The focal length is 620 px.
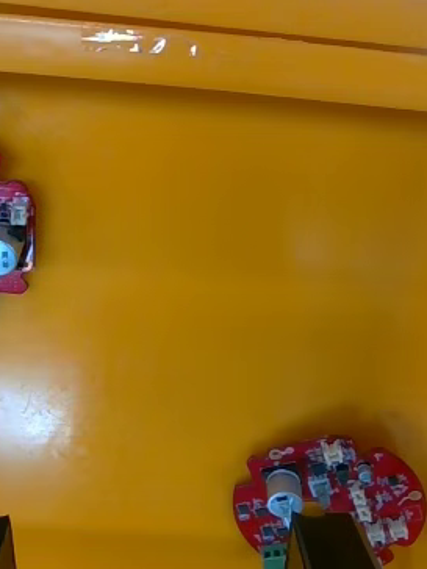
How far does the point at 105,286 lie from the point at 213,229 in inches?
2.03

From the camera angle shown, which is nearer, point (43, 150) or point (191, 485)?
point (43, 150)

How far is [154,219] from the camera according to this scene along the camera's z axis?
0.811 ft

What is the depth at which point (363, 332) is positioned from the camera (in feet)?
0.92

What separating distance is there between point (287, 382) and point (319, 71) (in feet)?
0.52

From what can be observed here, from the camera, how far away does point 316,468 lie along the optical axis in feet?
0.97

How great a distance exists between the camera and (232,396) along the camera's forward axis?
288mm

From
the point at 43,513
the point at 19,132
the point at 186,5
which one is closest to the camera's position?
the point at 186,5

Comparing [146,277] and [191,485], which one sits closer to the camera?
[146,277]

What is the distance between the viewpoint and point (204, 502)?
0.32 meters

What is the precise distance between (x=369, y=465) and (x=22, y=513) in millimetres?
170

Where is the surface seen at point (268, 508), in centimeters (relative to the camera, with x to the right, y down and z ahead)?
(2.6, 10.9, 31.0)

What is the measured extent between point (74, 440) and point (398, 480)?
152mm

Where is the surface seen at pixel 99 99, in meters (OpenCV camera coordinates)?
(-0.043, -0.069, 0.224)

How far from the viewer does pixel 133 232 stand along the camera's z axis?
24.8cm

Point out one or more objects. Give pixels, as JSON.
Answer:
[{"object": "round red circuit board", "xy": [330, 507]}]

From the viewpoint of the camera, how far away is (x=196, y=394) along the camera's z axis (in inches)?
11.26

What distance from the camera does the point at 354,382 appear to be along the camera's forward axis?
0.29 m
